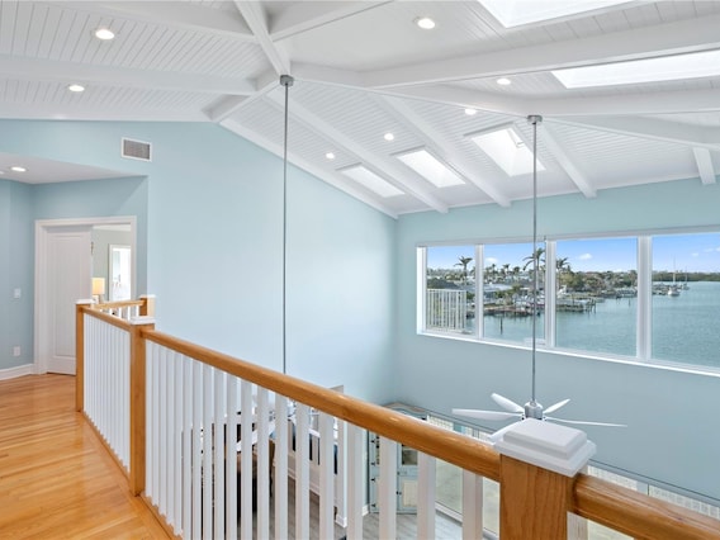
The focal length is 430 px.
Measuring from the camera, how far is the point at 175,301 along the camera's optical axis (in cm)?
553

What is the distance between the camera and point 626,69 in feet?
11.2

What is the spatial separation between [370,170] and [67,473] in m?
5.09

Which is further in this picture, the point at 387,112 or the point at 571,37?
the point at 387,112

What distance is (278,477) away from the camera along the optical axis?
4.49 ft

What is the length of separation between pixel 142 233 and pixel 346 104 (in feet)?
9.60

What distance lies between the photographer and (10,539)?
2.12 m

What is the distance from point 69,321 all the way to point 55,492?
3.88m

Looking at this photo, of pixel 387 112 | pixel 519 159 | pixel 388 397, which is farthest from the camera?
pixel 388 397

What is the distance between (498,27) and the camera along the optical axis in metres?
2.90

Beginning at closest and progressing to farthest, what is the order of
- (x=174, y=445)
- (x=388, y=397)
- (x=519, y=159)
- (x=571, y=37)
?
(x=174, y=445)
(x=571, y=37)
(x=519, y=159)
(x=388, y=397)

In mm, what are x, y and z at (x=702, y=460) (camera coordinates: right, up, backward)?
(4116, -2289, -5064)

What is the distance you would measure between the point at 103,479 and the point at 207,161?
424cm

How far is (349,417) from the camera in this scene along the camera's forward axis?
1.10 metres

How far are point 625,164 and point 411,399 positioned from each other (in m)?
5.33

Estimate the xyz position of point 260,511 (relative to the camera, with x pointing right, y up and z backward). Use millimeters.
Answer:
(-341, -828, -1461)

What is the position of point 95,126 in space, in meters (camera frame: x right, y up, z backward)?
(-3.03, 1.65, -4.91)

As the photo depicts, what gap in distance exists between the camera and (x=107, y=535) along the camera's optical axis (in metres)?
2.15

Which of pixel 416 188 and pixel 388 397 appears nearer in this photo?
pixel 416 188

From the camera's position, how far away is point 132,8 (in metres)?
2.72

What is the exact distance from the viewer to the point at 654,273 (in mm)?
5624

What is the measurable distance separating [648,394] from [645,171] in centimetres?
286

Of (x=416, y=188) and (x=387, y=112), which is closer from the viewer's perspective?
(x=387, y=112)
